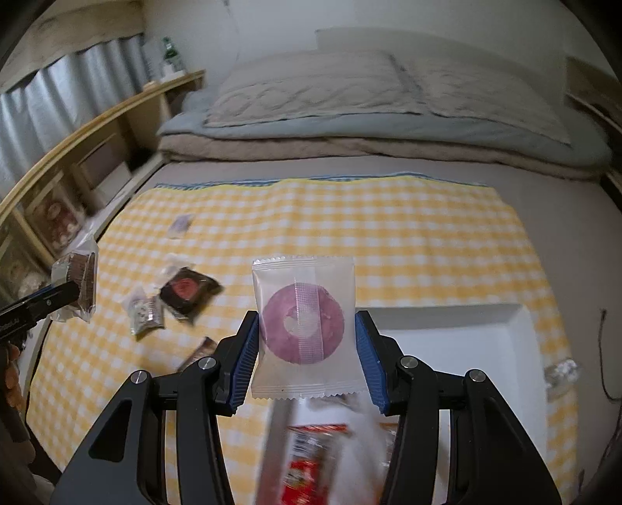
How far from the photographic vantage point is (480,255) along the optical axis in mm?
323

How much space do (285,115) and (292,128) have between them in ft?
0.216

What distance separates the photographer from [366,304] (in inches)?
12.08

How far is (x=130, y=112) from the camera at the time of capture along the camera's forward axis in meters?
0.653

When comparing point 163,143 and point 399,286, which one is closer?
point 399,286

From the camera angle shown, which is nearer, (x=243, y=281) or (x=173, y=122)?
(x=243, y=281)

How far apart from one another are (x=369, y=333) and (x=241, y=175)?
1.994 ft

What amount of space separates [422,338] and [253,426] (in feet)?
0.738

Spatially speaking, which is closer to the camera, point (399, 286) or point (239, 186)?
point (399, 286)

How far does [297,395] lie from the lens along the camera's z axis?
4.16 inches

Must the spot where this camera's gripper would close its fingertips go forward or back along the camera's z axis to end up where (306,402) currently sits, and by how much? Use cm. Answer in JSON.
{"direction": "forward", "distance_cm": 9.9}

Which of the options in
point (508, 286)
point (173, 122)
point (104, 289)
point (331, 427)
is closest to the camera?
point (331, 427)

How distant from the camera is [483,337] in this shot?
238 millimetres

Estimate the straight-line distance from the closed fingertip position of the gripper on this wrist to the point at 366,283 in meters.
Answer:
0.216

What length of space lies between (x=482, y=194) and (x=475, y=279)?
246 mm

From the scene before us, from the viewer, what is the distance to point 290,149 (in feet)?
2.109

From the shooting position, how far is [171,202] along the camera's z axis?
52.2cm

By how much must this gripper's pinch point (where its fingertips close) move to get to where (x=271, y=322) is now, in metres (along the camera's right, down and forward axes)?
(-0.018, -0.004, -0.018)

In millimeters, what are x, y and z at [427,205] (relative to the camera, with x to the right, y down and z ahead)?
(231, -94, 409)

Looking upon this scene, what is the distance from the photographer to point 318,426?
19.5 centimetres

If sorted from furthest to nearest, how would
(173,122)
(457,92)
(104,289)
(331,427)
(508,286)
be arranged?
1. (173,122)
2. (457,92)
3. (104,289)
4. (508,286)
5. (331,427)

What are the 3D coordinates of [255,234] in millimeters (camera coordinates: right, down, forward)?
(-90, -37, 425)

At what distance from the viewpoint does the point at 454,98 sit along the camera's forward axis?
0.515m

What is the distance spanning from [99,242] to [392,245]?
655 mm

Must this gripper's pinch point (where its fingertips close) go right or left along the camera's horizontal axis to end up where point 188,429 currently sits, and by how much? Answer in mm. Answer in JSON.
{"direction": "left", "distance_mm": 33}

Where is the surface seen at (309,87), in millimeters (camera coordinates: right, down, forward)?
(9, -523, 619)

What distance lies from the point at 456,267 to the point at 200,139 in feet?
2.509
